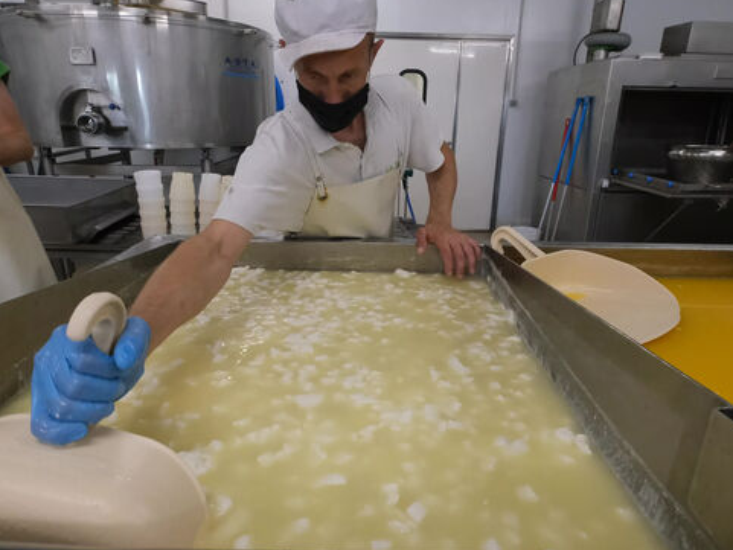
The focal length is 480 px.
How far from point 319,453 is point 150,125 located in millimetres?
2559

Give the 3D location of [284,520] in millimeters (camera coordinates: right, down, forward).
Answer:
(-113, 335, 667)

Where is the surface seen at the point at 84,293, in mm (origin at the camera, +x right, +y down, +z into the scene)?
(-656, 42, 1125)

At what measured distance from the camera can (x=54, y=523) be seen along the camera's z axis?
1.76ft

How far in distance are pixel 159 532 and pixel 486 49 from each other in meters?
5.21

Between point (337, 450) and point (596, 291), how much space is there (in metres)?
0.93

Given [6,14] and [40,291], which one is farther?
[6,14]

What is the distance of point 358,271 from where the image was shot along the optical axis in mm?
1622

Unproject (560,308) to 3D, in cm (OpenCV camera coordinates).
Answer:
(40, 7, 100)

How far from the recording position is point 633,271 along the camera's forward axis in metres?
1.34

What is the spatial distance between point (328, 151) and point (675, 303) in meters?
1.09

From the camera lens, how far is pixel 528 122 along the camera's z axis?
5123 millimetres

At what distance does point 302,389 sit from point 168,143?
2350 mm

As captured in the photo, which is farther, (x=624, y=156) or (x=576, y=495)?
(x=624, y=156)

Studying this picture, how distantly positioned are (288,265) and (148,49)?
6.14 ft

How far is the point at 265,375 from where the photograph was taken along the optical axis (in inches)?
39.9

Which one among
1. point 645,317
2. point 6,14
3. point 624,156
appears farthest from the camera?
point 624,156

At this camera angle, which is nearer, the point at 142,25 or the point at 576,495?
the point at 576,495

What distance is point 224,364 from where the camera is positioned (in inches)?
41.6

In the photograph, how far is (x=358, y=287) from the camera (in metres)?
1.49

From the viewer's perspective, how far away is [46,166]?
9.73 ft

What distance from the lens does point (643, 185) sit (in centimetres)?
334

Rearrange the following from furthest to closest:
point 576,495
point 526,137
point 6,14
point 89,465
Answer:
point 526,137, point 6,14, point 576,495, point 89,465
